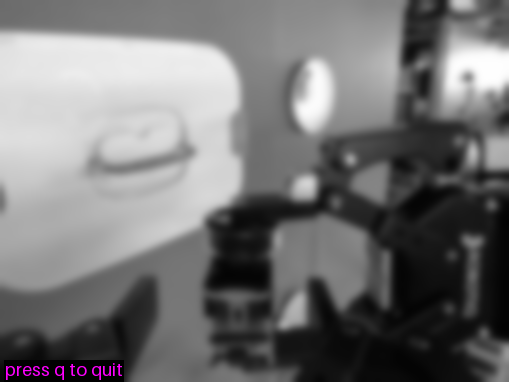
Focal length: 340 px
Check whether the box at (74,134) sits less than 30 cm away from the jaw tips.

yes

